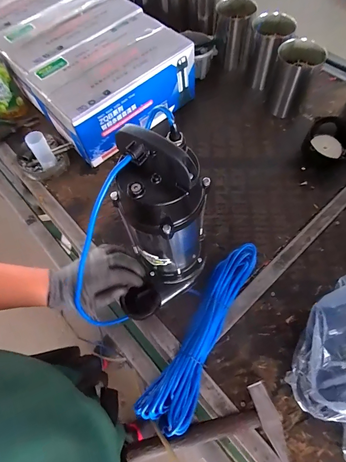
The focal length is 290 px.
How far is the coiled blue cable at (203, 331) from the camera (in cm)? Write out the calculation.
Edge pixels: (255, 247), (153, 421)
Actual size ≈ 40.7 cm
Size in the image = sqrt((255 - 153)^2 + (421 - 247)^2) = 202 px
Distance from the camera = focal length * actual size / size in the image = 290 * 40.7 / 202 = 58.4 cm
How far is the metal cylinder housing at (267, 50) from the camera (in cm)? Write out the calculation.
Edge pixels: (290, 16), (251, 87)
Actual size ≈ 24.9 cm
Size in the image = sqrt((290 - 251)^2 + (87 - 16)^2) = 81 px
Distance from the camera = focal length * actual size / size in the image = 290 * 24.9 / 81 = 89.1 cm
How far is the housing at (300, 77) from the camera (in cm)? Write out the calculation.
Edge pixels: (311, 41), (272, 115)
Actual size ≈ 23.6 cm
Size in the image = sqrt((311 - 272)^2 + (115 - 41)^2) = 84 px
Distance from the camera = focal length * actual size / size in the image = 290 * 23.6 / 84 = 81.5 cm
